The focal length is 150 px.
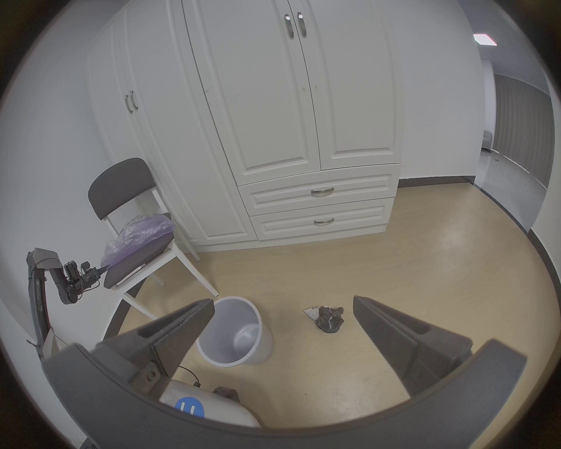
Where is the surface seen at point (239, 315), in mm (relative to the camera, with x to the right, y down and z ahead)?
(-160, 358, 536)

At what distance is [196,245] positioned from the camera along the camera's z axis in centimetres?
102.1

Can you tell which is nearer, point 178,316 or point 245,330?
point 178,316

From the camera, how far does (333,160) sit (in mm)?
607

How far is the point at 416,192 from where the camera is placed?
108.0 cm

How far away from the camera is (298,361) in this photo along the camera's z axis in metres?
0.45

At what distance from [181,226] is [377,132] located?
1.21 meters

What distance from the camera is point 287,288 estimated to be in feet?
2.38

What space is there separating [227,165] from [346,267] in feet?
2.52

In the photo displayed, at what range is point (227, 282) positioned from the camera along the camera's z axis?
823 millimetres

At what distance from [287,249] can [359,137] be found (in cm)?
71.2

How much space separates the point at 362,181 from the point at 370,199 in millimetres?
120

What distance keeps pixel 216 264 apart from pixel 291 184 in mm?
714

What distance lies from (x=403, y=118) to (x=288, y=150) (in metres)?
0.53

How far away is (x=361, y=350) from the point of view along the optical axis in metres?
0.42

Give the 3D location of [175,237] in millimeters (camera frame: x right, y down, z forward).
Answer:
(-768, 92, 977)

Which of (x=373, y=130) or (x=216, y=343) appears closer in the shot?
(x=216, y=343)

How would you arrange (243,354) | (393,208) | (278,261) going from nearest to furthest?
(243,354) → (278,261) → (393,208)

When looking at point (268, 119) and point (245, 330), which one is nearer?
point (268, 119)

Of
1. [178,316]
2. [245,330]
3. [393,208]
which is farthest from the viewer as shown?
[393,208]

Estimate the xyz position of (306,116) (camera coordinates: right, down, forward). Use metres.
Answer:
(0.102, -0.417, 0.504)

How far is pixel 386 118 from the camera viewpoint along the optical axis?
46.4cm

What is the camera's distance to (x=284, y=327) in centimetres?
57.4
